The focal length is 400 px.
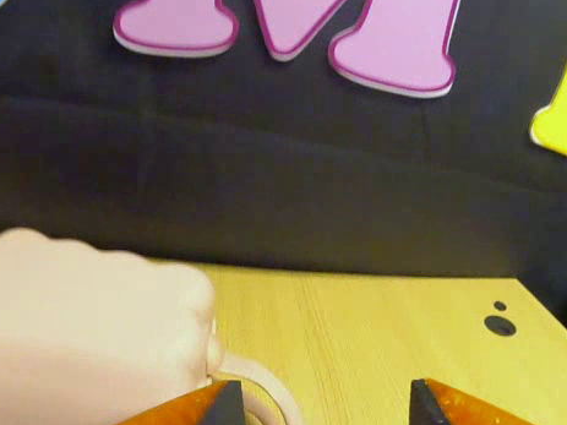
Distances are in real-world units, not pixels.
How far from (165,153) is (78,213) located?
0.553 ft

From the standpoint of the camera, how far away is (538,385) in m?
0.399

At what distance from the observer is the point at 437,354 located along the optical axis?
45.0 cm

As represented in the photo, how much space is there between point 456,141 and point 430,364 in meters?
0.325

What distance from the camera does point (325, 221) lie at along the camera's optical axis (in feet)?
1.684

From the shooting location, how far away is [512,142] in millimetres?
467

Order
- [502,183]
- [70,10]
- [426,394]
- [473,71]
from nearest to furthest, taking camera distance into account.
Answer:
[426,394] → [70,10] → [473,71] → [502,183]

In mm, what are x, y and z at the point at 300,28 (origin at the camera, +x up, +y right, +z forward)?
(209, 12, 354)

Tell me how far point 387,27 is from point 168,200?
1.115ft

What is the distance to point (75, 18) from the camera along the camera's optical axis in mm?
301

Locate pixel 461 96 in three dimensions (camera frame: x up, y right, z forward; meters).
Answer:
(0.161, 0.211, 0.419)

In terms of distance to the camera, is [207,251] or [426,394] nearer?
[426,394]

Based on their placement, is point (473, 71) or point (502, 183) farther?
point (502, 183)

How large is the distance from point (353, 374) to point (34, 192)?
1.540 feet

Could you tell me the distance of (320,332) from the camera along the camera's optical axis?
46.7 cm

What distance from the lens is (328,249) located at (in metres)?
0.542

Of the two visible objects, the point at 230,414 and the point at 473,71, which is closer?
the point at 230,414

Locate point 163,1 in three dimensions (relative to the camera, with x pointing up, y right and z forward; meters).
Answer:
(0.225, -0.121, 0.312)

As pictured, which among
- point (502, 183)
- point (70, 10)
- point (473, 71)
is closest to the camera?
point (70, 10)

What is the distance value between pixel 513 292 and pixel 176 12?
0.719 m

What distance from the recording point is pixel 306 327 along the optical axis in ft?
1.544

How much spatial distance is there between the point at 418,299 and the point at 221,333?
0.308m

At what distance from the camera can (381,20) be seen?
358 millimetres
